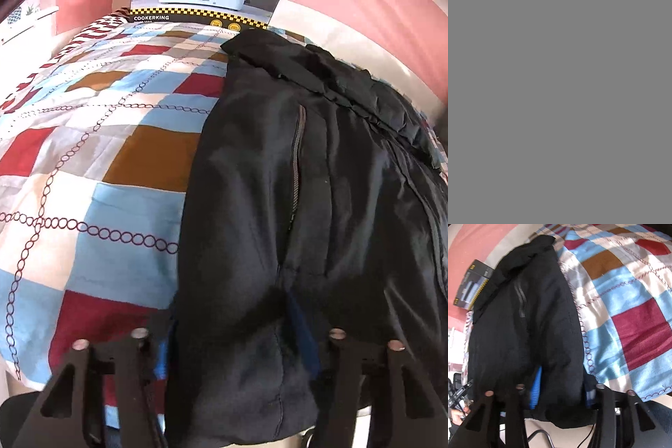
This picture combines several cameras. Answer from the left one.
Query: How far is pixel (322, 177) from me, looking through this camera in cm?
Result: 15.7 cm
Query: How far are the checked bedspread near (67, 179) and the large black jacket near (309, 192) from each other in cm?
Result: 18.4 cm
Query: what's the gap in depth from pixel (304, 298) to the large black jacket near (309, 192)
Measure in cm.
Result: 4.3 cm
